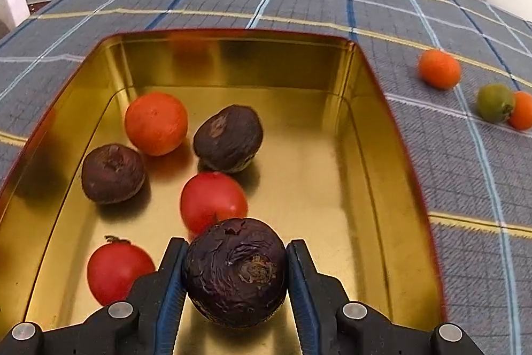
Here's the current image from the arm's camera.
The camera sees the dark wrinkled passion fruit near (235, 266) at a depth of 0.104 m.
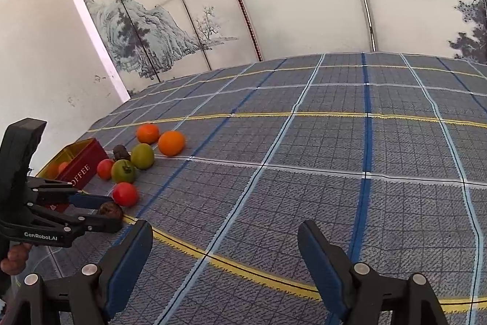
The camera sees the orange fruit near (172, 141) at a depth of 0.303 m.
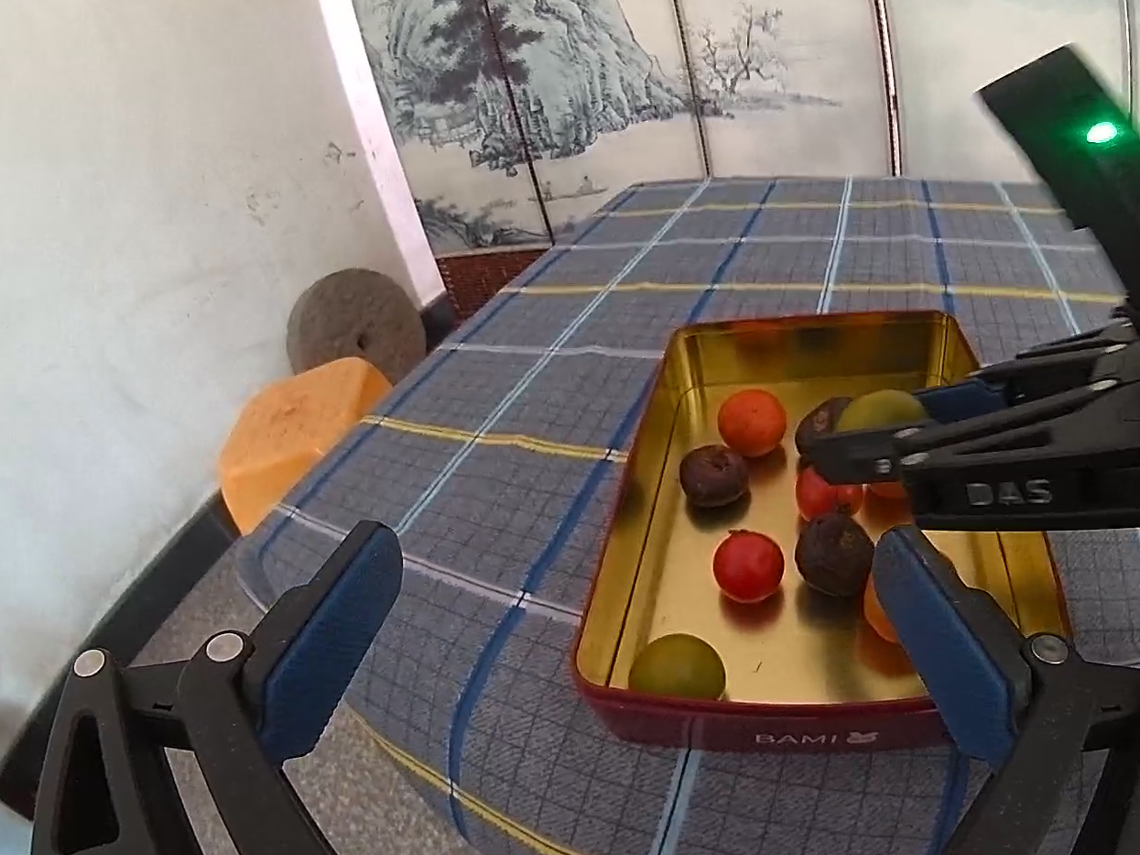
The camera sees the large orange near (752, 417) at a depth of 0.297 m.
